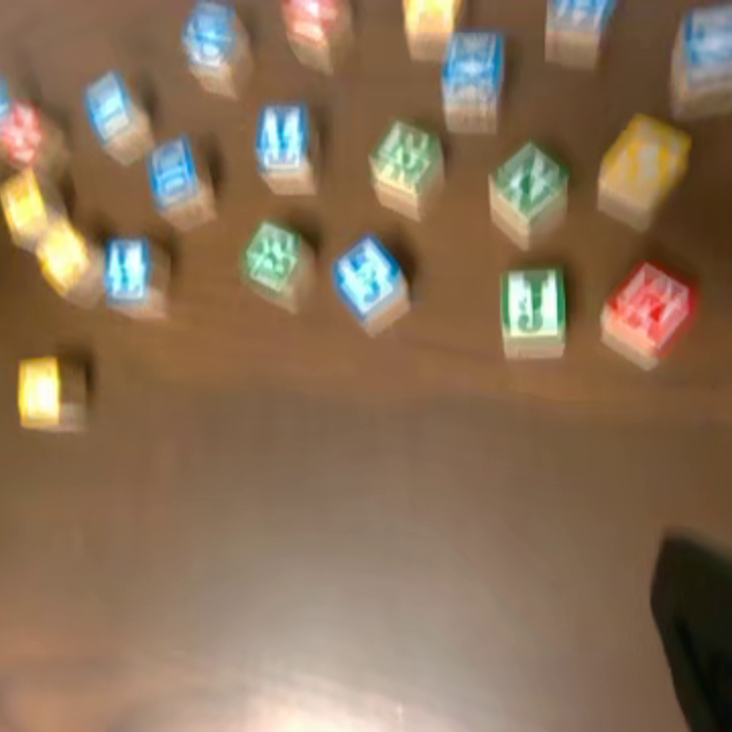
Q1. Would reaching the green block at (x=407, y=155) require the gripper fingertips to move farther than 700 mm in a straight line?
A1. no

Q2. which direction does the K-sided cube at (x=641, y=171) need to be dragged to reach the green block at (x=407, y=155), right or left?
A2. left

